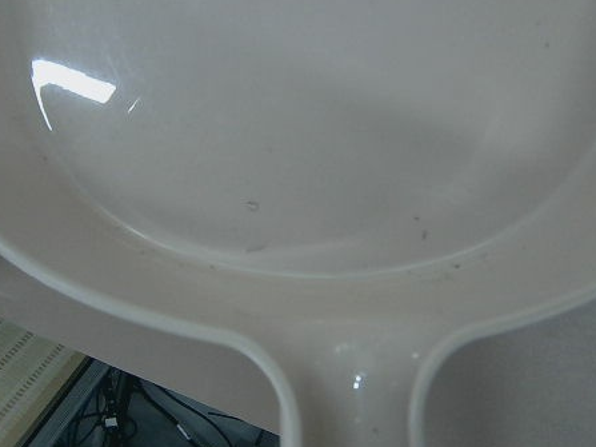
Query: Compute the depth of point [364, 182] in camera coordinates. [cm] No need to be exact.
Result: It's about 18 centimeters away.
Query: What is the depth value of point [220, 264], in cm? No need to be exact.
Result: Point [220, 264] sits about 18 centimeters away.
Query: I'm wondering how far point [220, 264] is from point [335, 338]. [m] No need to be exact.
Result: The distance is about 0.06 meters.
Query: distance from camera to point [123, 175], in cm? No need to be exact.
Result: 19 centimeters from the camera.
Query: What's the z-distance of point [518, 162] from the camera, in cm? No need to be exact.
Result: Somewhere near 18 centimeters.
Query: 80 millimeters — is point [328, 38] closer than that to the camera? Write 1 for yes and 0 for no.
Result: 0
